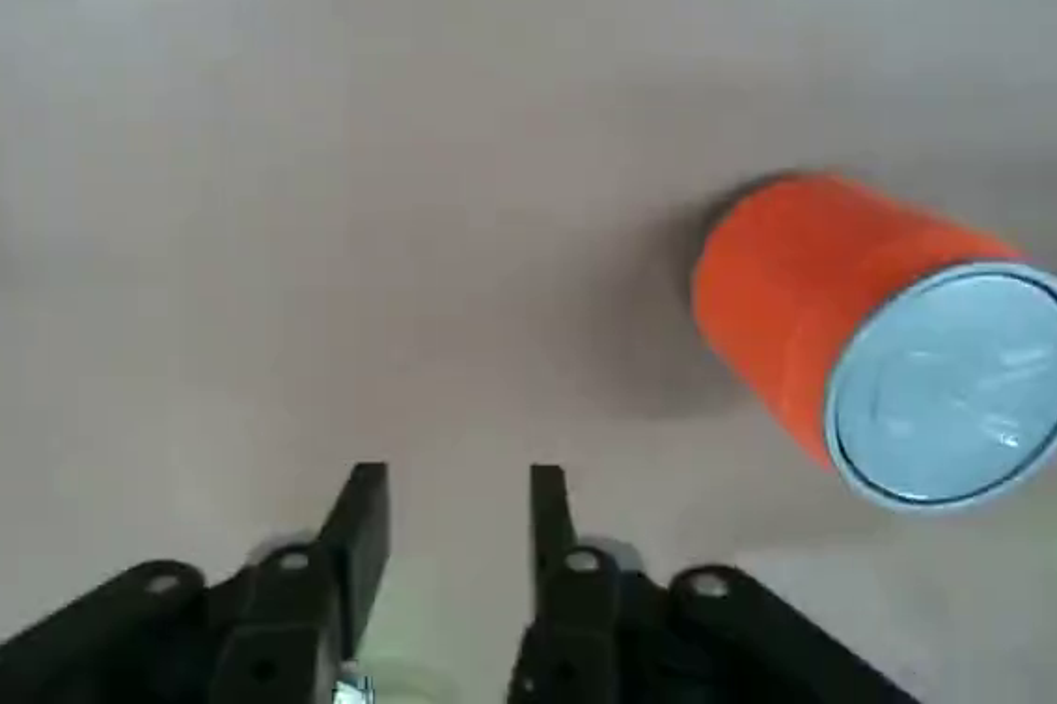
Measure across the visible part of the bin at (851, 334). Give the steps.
True size ≈ 16.2 cm
Edge pixels: (806, 451), (961, 228)
Size in the image = √((961 - 806)² + (451 - 228)²) = 272 px
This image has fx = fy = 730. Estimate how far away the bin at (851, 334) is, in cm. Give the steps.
Depth = focal length × true size / size in the image = 730 × 16.2 / 272 = 43.5 cm
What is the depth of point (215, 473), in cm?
61.5
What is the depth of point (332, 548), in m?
0.116
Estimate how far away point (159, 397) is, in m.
0.587
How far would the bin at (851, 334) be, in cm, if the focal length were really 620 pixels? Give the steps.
Depth = focal length × true size / size in the image = 620 × 16.2 / 272 = 36.9 cm
